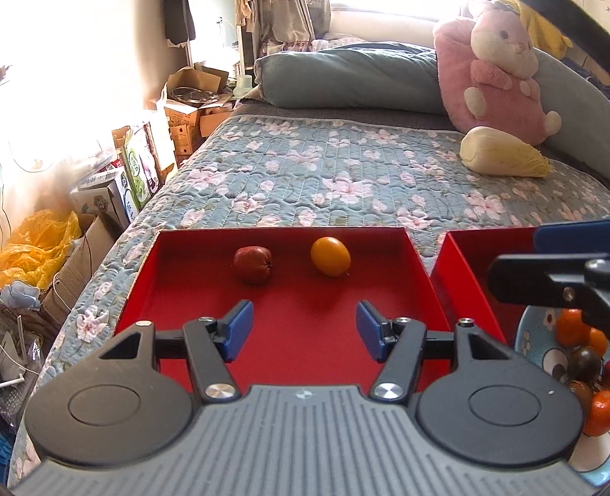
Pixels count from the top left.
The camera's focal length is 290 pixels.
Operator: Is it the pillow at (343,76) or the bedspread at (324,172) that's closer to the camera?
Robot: The bedspread
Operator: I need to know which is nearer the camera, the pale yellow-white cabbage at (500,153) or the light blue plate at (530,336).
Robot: The light blue plate
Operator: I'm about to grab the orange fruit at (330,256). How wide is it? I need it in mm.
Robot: ~32 millimetres
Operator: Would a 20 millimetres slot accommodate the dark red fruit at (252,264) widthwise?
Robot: No
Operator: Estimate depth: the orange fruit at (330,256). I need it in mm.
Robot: ~246 millimetres
